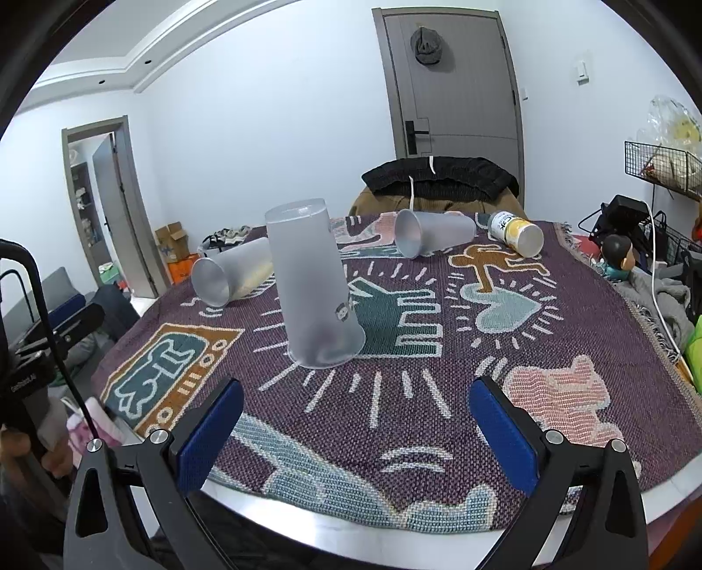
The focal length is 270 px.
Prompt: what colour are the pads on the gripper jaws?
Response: Blue

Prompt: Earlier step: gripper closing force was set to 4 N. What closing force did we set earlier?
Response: The closing force was set to 4 N.

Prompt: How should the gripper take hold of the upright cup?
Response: Gently, around the sides, without squeezing

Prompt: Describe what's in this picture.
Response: A two-jawed gripper faces a table covered with a patterned purple cloth, holding an upright frosted cup, two more lying on their sides and a small labelled container, in a white-walled room with a grey door.

Prompt: What distance separates the tall frosted grey cup at <314, 285> from the camera? A rough figure will do.
Response: 232 mm, roughly.

Prompt: Find out if the patterned cloth at <439, 395> is farther than 400 mm from the camera
Response: No

